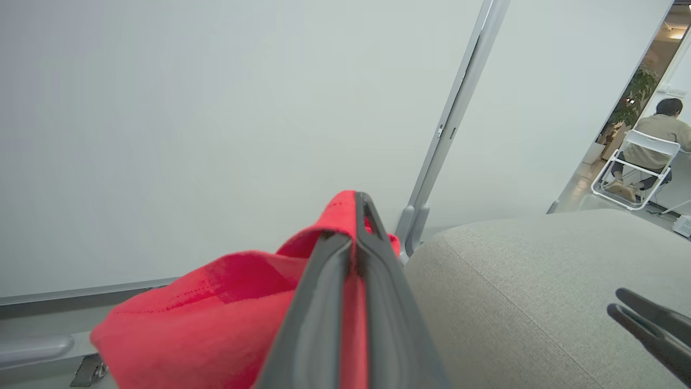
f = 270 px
[request] From the surface at <522, 141>, how far is the surface at <538, 283> in mm? Answer in a sentence.
[reply] The segment joining the surface at <522, 141> and the surface at <538, 283> has a length of 680 mm.
[request] From the surface at <116, 235>, how far is the surface at <499, 307> in mm? Answer in a sentence.
[reply] The segment joining the surface at <116, 235> and the surface at <499, 307> has a length of 673 mm.
[request] From the surface at <216, 223>, how far is the surface at <352, 22> in mm? Answer in a sentence.
[reply] The segment joining the surface at <216, 223> and the surface at <352, 22> has a length of 483 mm.
[request] i need the depth for the surface at <311, 121>
Measure in mm. Answer in a sentence.
[reply] The camera sees the surface at <311, 121> at a depth of 542 mm.
[request] Is the surface at <538, 283> in excess of 200 mm from the lens? True or false?
[reply] True
[request] Tell me whether the surface at <522, 141> is closer to the camera than the surface at <352, 22>. True or false?
[reply] False
[request] please estimate depth for the surface at <216, 223>
Measure in mm. Answer in a sentence.
[reply] The distance from the camera to the surface at <216, 223> is 556 mm.
[request] Which is further off, the surface at <499, 307> or the surface at <116, 235>? Answer in a sentence.
[reply] Ranking the surface at <499, 307> and the surface at <116, 235> by depth, the farther comes out as the surface at <116, 235>.
